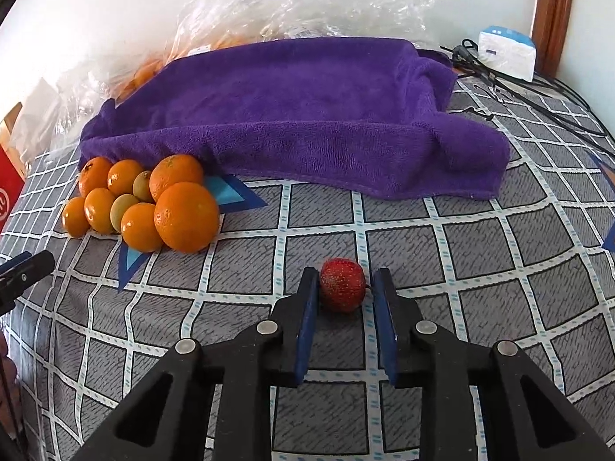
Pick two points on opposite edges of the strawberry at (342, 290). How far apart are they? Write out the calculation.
Real size ≈ 2.4 cm
Opposite edges: (342, 313), (343, 258)
Size in the image = √((343 − 342)² + (313 − 258)²) = 55 px
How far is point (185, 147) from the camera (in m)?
0.161
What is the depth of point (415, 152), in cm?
14.4
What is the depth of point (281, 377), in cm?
6.3
